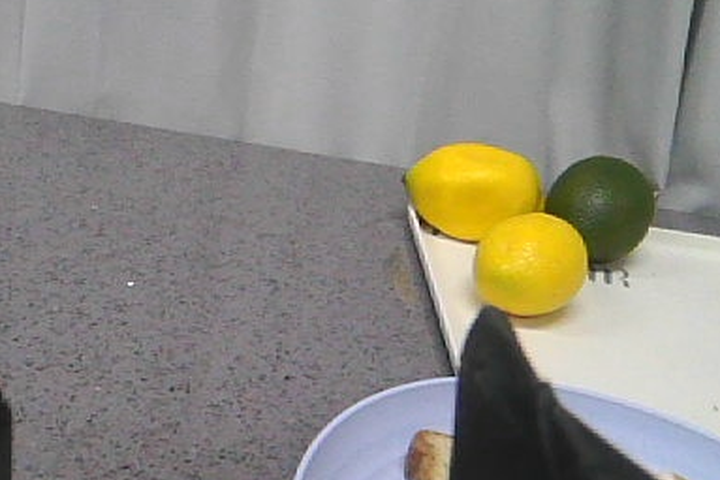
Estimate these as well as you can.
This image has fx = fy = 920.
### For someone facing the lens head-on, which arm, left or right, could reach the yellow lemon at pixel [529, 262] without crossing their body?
left

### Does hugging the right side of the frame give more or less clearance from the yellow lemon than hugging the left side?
less

